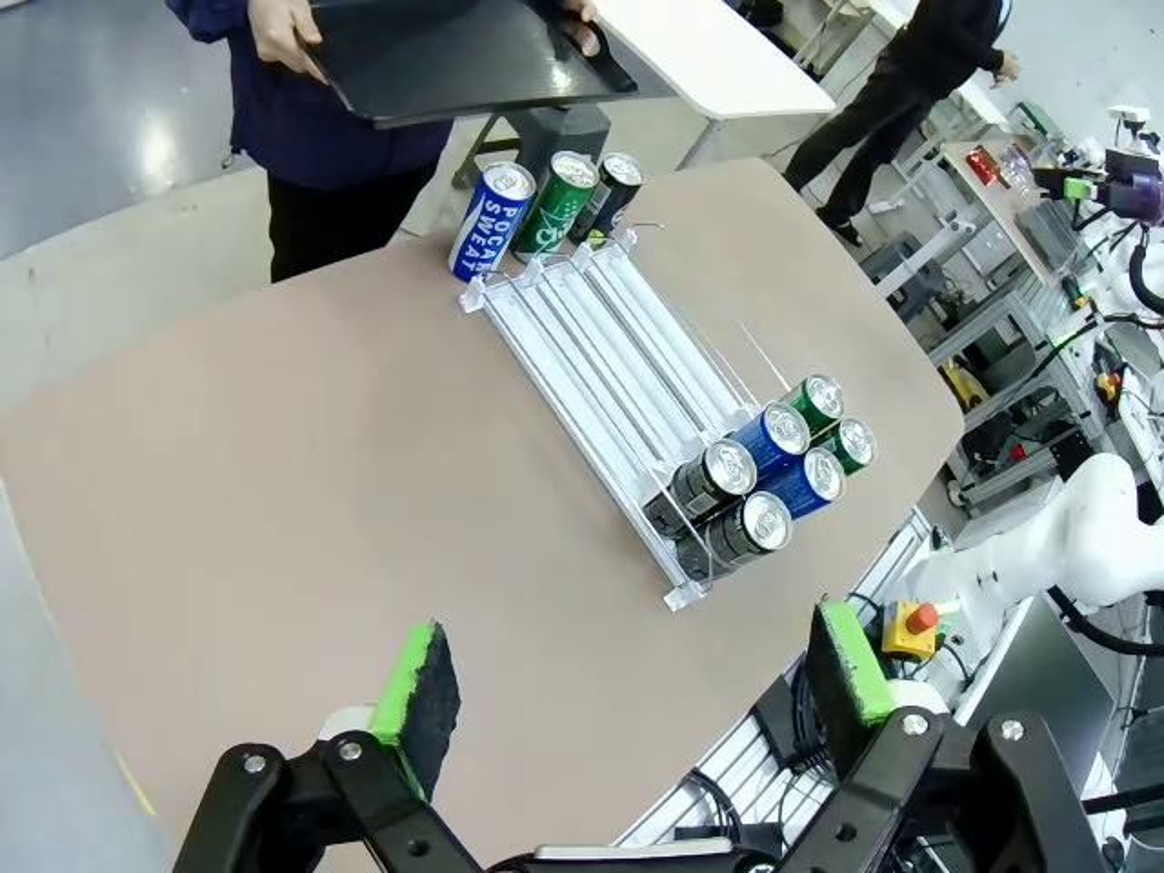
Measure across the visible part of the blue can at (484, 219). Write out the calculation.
True size ~ 4.8 cm
Opposite edges: (467, 213), (513, 231)
Size in pixels = sqrt((513 - 467)**2 + (231 - 213)**2) = 49 px
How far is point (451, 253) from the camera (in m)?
0.655
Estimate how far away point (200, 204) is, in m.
1.567
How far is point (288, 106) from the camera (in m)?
0.667
